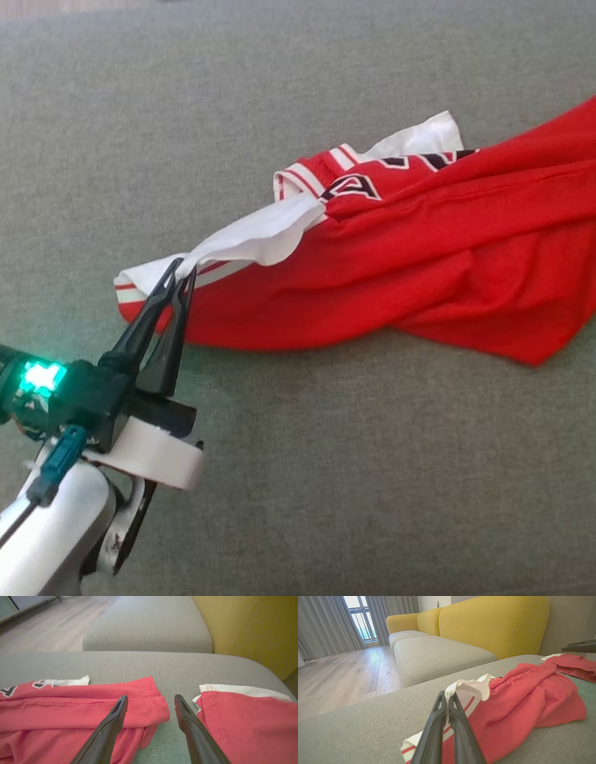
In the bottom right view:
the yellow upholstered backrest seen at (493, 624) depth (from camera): 0.694 m
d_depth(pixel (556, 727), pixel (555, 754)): 0.032 m
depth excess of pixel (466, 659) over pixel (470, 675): 0.236 m
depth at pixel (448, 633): 1.286 m
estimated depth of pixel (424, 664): 0.568 m
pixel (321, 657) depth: 2.605 m
